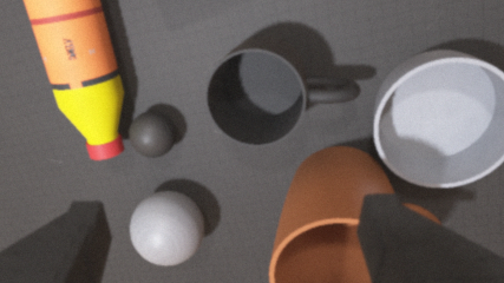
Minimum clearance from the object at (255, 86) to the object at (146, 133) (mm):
50 millimetres
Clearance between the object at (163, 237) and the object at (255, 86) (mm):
88 millimetres
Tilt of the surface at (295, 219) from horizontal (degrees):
89 deg
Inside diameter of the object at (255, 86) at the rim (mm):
67 millimetres
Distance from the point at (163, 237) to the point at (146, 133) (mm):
87 millimetres
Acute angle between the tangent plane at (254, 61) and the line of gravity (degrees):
90 deg
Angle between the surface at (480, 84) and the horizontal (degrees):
0 deg
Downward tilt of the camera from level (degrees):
66 deg
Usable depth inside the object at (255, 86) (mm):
56 millimetres
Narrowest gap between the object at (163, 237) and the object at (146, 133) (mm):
33 millimetres
